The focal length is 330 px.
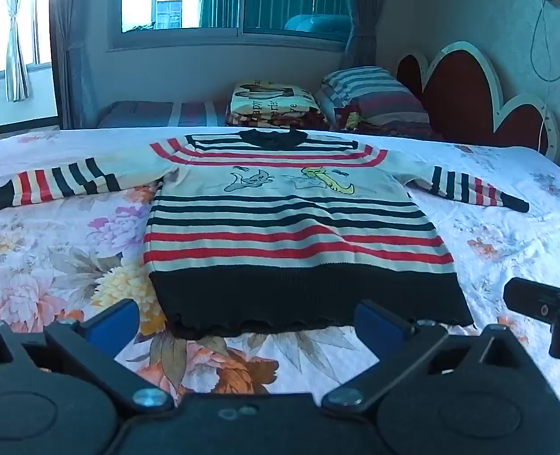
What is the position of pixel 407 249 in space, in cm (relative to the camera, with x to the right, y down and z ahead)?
(18.7, 3.2, 45.8)

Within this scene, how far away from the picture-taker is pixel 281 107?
1.53 metres

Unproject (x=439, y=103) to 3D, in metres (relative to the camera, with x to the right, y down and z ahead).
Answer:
(0.977, -0.736, 1.736)

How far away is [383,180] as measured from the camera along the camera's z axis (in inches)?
24.63

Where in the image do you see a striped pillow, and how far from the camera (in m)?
[373,93], 1.617 m

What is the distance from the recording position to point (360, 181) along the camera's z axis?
61.2 cm

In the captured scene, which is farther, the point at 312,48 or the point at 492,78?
the point at 312,48

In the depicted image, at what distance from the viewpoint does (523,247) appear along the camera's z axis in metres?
0.50

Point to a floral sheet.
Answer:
[35,259]

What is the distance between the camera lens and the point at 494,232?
536mm

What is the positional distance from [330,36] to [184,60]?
1.03 m

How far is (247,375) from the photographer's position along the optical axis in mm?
275

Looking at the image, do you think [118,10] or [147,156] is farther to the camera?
[118,10]

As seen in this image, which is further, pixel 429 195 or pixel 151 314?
pixel 429 195

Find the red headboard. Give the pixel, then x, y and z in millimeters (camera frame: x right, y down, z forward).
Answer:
(475, 99), at (1080, -678, 1474)

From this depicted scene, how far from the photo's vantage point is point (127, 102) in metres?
1.86

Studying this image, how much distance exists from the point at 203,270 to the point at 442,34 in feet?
7.22

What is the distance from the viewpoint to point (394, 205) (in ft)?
1.82

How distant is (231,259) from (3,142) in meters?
0.76

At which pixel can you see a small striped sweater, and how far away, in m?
[288,224], 0.473 m

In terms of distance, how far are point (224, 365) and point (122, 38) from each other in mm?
2194
